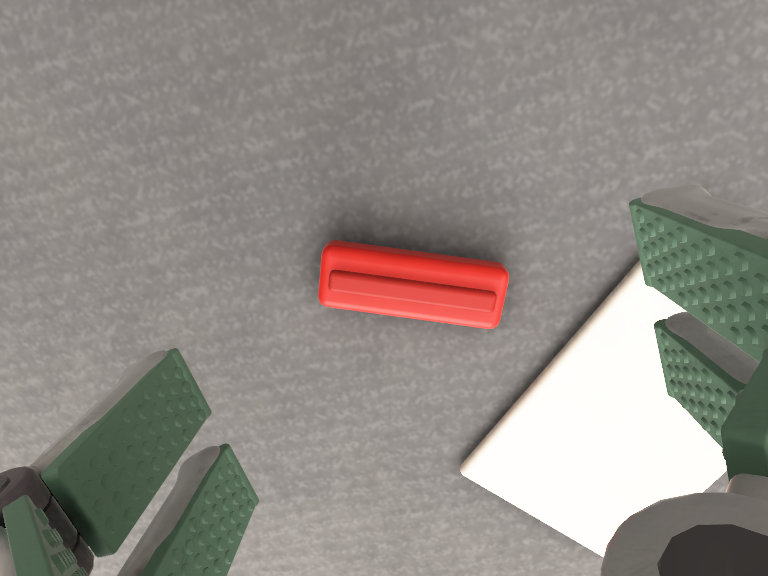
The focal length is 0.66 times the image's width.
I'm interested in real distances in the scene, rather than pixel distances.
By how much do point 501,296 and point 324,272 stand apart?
0.209 ft

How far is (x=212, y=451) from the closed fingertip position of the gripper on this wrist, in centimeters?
5.9

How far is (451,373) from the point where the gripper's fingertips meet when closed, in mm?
86

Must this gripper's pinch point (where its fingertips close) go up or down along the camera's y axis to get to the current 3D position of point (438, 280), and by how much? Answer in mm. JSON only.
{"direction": "up", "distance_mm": 23}

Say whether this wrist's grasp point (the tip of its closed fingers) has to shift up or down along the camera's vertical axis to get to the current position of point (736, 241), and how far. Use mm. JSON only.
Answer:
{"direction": "up", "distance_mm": 27}

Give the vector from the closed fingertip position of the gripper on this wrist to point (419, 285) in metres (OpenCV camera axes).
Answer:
(0.003, -0.021, 0.053)

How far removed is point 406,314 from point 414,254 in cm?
2.2

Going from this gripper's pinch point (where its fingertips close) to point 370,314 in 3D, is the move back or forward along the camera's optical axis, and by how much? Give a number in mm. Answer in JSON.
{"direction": "forward", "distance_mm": 76}

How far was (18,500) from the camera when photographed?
0.265 feet

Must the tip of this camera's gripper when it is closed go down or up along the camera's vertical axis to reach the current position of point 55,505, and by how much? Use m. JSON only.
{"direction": "down", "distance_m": 0.018}

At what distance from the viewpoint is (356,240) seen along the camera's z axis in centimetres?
19.3

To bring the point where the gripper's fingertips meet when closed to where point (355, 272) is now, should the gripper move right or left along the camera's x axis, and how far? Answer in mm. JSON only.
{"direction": "left", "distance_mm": 19}

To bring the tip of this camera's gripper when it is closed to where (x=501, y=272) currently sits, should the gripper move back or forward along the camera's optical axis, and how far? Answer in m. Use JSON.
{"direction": "forward", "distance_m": 0.054}

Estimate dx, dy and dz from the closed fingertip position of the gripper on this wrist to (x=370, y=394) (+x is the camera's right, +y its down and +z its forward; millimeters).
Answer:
(-15, 24, 88)

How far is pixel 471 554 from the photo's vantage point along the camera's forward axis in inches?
9.48

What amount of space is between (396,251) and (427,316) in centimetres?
2.6

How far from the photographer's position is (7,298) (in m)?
0.209

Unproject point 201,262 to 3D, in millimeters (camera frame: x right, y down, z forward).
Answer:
(-71, -10, 200)

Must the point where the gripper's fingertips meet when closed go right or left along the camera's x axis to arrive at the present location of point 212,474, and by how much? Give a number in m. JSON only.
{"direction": "left", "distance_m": 0.051}

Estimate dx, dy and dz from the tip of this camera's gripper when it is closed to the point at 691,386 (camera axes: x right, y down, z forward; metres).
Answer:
(0.057, 0.001, -0.017)
